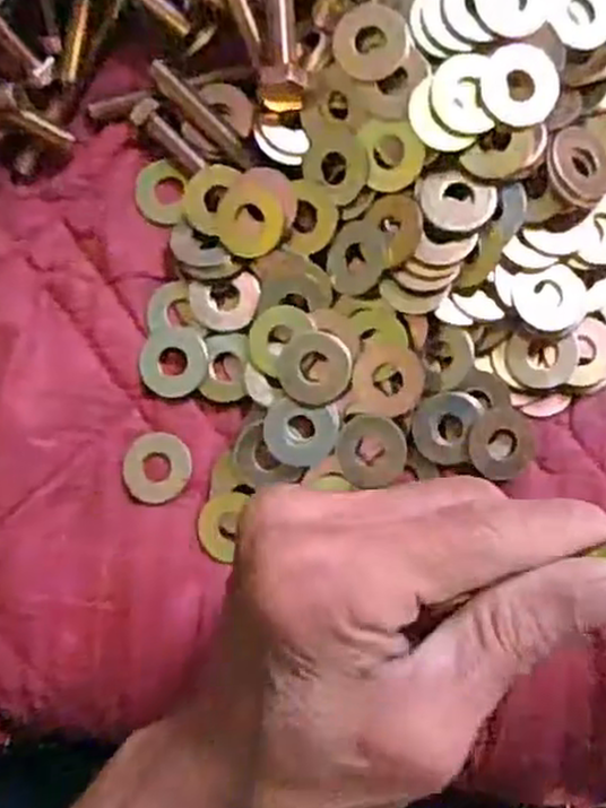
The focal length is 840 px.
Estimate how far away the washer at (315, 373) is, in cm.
28.6
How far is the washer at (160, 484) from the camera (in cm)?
29.5
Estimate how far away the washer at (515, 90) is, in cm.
26.6
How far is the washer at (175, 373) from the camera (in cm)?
29.5
